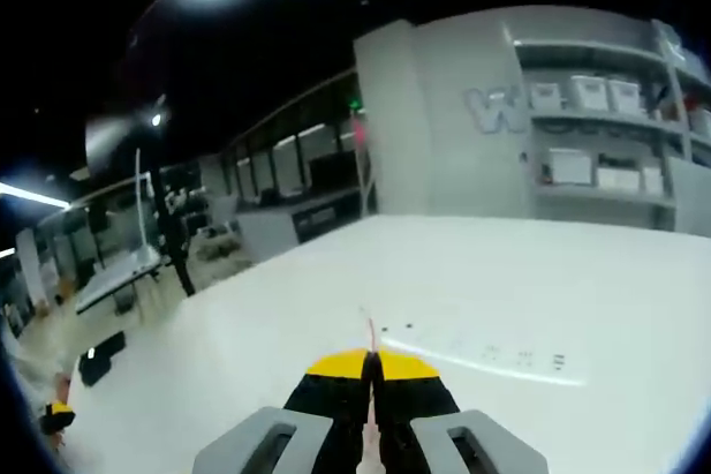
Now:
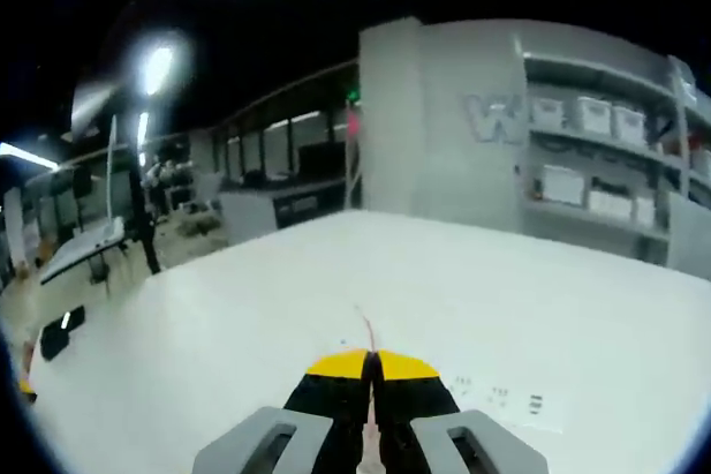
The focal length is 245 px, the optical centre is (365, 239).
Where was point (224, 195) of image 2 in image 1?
[241, 216]
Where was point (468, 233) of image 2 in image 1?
[483, 224]
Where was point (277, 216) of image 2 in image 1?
[297, 230]
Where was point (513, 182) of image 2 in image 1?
[521, 170]
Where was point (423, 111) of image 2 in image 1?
[425, 111]
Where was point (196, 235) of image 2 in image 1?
[217, 259]
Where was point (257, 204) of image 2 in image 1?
[276, 221]
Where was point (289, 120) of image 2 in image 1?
[296, 135]
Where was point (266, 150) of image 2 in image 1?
[277, 167]
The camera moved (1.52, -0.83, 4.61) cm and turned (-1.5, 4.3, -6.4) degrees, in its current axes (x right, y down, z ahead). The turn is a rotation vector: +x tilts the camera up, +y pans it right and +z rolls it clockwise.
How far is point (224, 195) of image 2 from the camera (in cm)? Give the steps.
In image 1: (241, 216)
Lens distortion: too large to triangulate
Depth ≈ 235.1 cm
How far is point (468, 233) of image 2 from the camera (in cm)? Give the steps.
In image 1: (483, 224)
Lens distortion: too large to triangulate
Depth ≈ 68.1 cm
